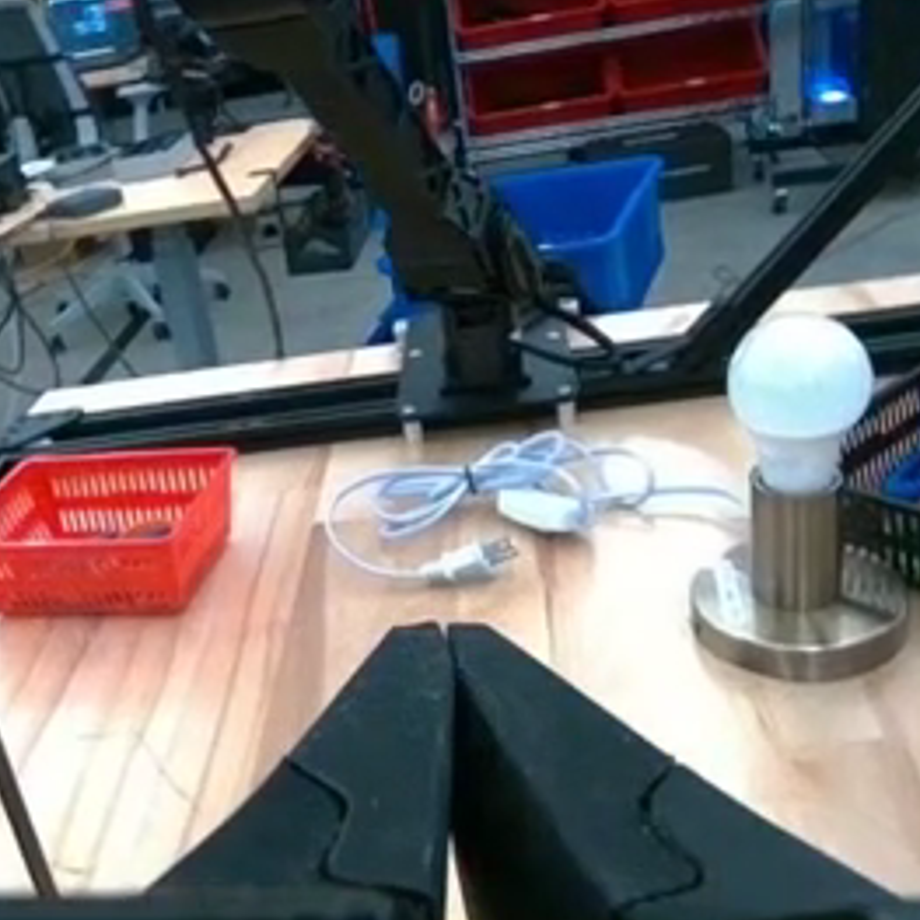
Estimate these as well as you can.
### For the white bulb located at [799, 383], is its width over 4 cm?
(a) Yes (b) No
a

